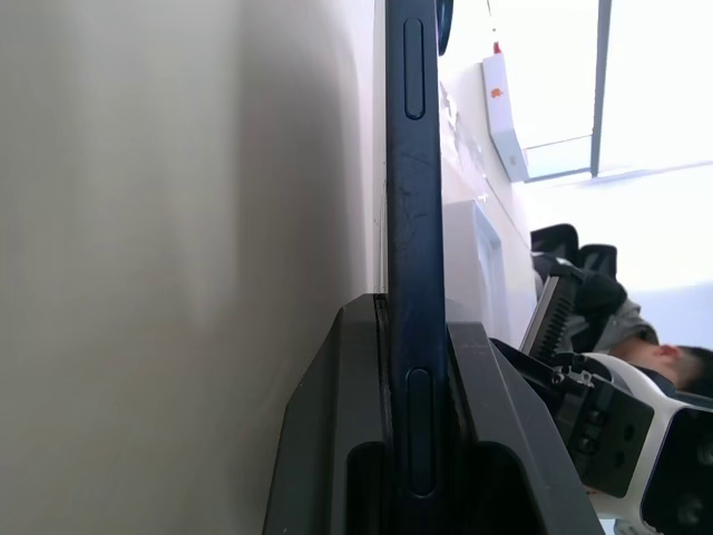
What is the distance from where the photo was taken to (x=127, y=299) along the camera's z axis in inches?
2.78

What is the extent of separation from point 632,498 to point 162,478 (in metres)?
0.172

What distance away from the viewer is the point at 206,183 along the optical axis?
0.089m

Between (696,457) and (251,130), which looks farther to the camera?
(696,457)

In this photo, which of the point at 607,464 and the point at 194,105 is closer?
the point at 194,105

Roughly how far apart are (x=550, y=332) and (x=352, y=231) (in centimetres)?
11.3

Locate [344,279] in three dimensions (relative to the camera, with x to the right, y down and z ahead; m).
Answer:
(-0.004, 0.003, 0.136)

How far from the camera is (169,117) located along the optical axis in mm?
83

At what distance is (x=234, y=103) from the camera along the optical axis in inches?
3.93

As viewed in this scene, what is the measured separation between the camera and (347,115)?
0.152m

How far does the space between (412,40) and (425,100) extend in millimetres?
12

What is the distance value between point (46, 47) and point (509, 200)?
1.852ft

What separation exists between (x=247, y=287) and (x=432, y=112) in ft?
0.170

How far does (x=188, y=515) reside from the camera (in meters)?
0.074

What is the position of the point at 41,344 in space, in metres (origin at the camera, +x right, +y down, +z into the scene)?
(-0.043, 0.010, 0.059)

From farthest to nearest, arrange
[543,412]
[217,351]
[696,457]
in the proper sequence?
1. [696,457]
2. [217,351]
3. [543,412]

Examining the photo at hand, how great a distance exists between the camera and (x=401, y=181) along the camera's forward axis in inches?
2.83

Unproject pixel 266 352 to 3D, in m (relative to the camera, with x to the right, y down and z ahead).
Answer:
(-0.020, 0.019, 0.097)

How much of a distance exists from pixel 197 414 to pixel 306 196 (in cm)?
6.5

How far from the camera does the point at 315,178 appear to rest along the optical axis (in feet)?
0.419

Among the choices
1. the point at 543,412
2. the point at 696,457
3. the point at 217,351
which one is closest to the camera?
the point at 543,412

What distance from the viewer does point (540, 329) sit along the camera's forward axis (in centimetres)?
20.0

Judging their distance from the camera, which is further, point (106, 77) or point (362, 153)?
point (362, 153)
